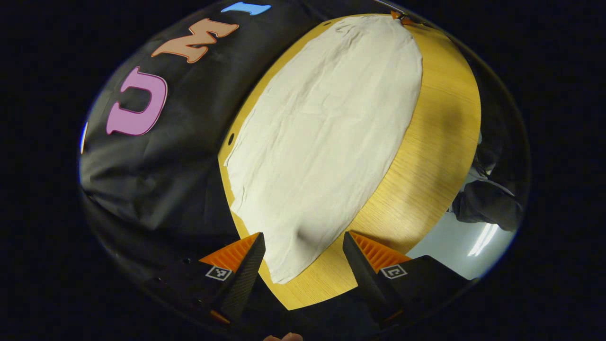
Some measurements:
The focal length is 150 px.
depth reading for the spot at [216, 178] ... 26 inches.
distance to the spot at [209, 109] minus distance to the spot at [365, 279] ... 17 inches.
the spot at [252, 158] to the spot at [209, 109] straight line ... 18 inches.
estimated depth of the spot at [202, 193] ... 25 inches.
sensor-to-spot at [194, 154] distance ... 22 inches.
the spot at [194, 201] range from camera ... 24 inches.
